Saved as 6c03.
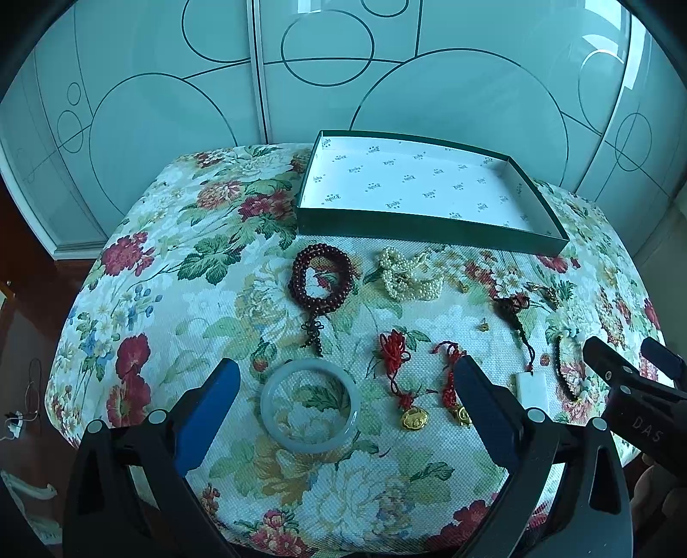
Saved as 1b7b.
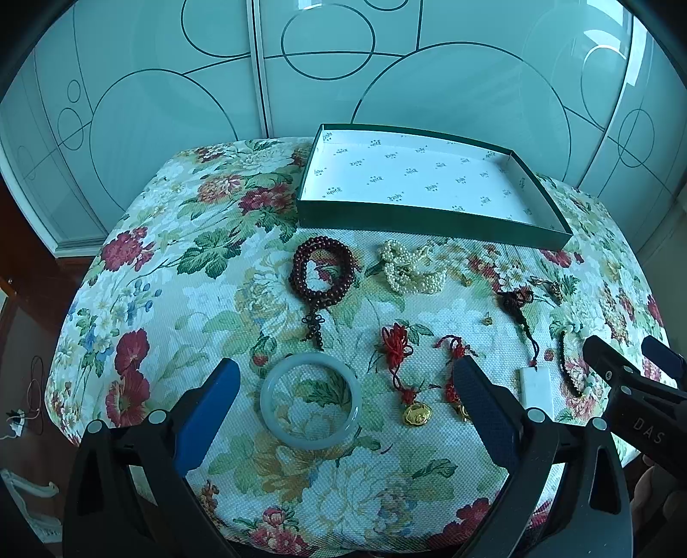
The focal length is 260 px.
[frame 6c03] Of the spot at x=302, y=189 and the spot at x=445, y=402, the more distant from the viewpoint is the spot at x=302, y=189.
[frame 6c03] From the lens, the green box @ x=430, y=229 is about twenty-five centimetres away.
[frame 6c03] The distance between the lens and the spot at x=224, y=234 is twenty-seven centimetres.
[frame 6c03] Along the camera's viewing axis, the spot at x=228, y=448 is fifteen centimetres out.
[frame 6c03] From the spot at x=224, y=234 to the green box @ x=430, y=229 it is twenty-two centimetres.
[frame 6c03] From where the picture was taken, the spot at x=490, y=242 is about twenty-six centimetres away.
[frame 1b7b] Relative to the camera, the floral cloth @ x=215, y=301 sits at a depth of twenty-one centimetres.
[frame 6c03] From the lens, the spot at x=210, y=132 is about forty-one centimetres away.
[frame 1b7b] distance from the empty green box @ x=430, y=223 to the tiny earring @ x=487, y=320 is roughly eleven centimetres
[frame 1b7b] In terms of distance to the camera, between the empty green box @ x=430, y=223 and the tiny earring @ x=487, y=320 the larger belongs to the empty green box.
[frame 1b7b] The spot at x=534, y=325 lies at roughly twenty centimetres from the camera.
